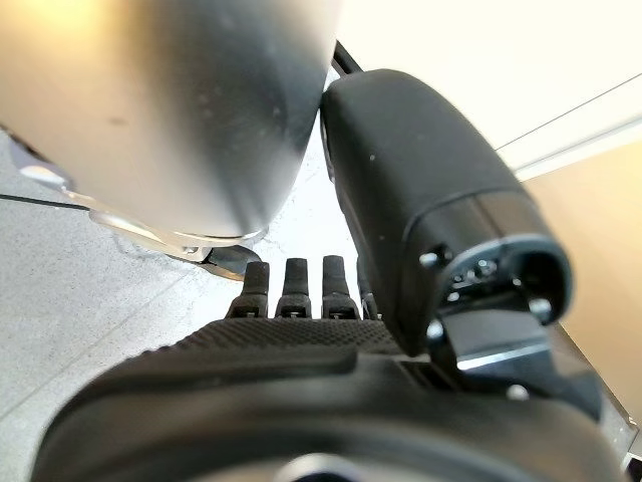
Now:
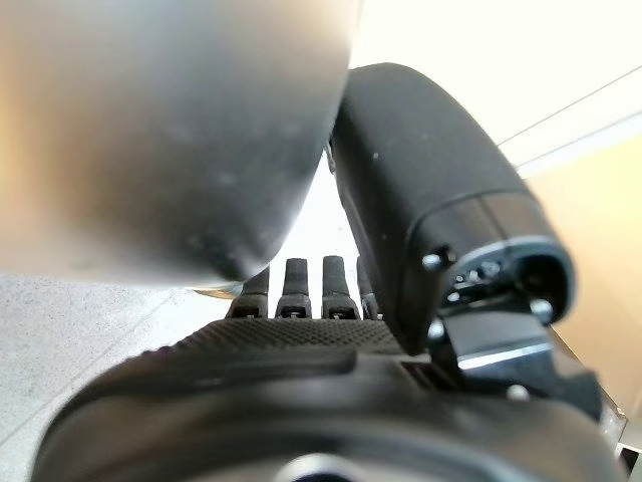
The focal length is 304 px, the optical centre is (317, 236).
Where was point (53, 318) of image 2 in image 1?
[74, 289]
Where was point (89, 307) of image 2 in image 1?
[108, 281]
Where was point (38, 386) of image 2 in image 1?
[58, 351]
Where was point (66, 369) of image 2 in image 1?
[84, 336]
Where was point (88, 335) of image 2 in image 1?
[106, 307]
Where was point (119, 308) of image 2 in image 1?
[136, 283]
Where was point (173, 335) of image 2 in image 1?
[185, 312]
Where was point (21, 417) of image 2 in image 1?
[40, 379]
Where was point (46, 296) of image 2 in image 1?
[69, 268]
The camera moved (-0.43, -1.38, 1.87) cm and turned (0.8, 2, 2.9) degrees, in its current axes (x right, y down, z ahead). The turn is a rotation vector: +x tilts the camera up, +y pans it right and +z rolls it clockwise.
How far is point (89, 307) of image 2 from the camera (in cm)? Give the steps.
In image 1: (108, 281)
Lens distortion: small
Without the rotation = (108, 281) rotated by (-0.8, -2, -2.9) degrees = (94, 298)
Shift in y = 298 - 307 = -9 px, too small to triangulate
Depth by eye ≈ 54.8 cm
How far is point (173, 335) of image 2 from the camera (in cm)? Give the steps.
In image 1: (185, 312)
Lens distortion: small
Without the rotation = (185, 312) rotated by (-0.8, -2, -2.9) degrees = (176, 325)
Shift in y = 325 - 335 = -10 px
Pixels from centre = 325 - 236 = 89 px
Depth = (focal length × move down - pixels from centre × move ahead) / shift = (304 × (-1.38) - 89 × 1.87) / (-10) = (-419.52 - 166.43) / (-10) = -585.95 / (-10) = 58.6 cm
